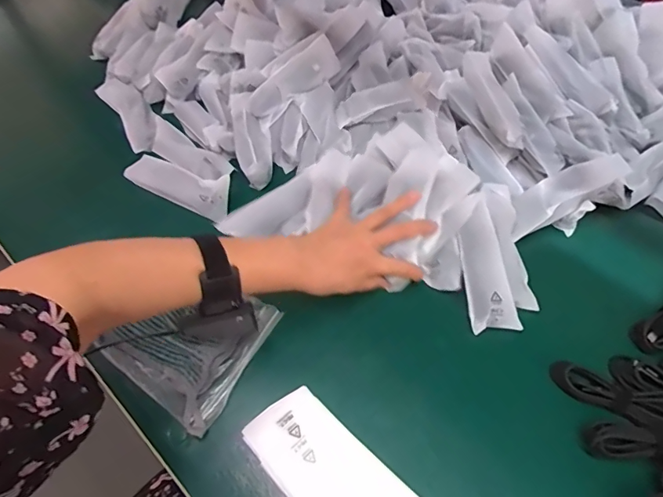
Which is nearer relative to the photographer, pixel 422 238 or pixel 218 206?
pixel 422 238

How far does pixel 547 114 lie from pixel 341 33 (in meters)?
0.298

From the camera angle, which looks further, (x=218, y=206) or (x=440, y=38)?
(x=440, y=38)

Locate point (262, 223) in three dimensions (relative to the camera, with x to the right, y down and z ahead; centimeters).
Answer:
(-8.4, -3.1, 54.7)

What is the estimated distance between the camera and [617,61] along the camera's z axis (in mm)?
630

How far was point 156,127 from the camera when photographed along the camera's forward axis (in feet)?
2.127

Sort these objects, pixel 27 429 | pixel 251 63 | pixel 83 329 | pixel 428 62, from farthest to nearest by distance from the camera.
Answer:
pixel 251 63, pixel 428 62, pixel 83 329, pixel 27 429

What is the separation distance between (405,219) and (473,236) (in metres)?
0.079

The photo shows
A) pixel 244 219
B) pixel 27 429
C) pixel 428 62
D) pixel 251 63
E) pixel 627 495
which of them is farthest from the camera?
pixel 251 63

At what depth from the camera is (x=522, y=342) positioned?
468 millimetres

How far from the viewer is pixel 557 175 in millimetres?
531

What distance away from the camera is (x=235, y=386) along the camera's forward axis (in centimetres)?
46.1

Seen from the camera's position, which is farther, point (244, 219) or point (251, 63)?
point (251, 63)

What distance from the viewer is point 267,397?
45.8 centimetres

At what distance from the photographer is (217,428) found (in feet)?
1.440

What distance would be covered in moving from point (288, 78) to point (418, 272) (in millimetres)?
330

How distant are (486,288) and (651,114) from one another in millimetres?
371

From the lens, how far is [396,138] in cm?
56.0

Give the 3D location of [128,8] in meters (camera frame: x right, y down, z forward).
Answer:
(-0.366, -0.434, 0.811)

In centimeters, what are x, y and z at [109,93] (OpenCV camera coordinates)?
(-34.6, -24.1, 69.9)

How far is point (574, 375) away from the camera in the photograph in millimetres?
440

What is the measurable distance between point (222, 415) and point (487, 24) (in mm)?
624

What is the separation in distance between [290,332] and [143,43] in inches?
22.83
